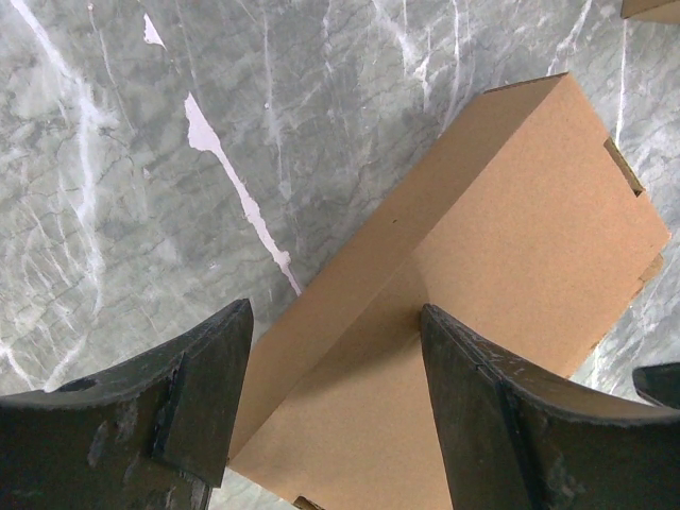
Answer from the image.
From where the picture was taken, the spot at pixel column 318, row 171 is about 18 centimetres away.
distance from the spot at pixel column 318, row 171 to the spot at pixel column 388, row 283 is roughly 6 centimetres
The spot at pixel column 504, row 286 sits 16 centimetres from the camera.
